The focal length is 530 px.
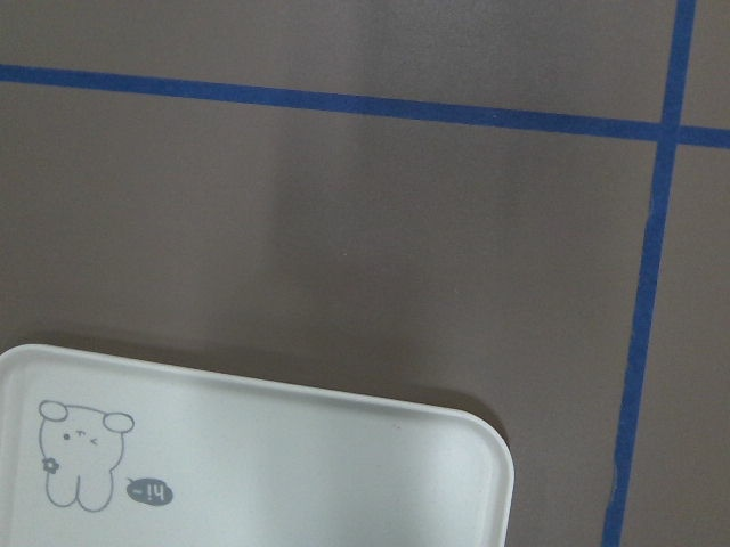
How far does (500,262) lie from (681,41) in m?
0.15

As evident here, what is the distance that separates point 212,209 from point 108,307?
0.09 meters

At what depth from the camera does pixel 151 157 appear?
307 millimetres

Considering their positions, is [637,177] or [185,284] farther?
[185,284]

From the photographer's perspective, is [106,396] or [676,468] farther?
[106,396]

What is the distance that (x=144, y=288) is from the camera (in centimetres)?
31.1

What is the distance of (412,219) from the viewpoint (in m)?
0.29

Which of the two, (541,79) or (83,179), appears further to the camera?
(83,179)

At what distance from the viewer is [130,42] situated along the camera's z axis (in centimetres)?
30.5

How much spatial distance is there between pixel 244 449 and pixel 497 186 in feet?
0.68

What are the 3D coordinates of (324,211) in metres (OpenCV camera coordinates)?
(-0.023, -0.034, 0.299)

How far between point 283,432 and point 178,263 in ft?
0.38

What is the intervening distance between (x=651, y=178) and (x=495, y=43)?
4.37 inches

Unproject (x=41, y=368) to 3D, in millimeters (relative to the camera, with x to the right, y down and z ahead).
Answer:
(-194, 58, 315)

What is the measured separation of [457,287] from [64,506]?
0.27 metres

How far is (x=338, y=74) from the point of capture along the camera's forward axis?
295 mm

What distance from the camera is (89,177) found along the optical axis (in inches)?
12.25

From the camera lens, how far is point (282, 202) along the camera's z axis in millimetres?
301

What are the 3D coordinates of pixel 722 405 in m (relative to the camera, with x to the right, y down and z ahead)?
(0.193, 0.072, 0.283)

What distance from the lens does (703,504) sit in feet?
0.94

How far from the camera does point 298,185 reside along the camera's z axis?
0.983 ft
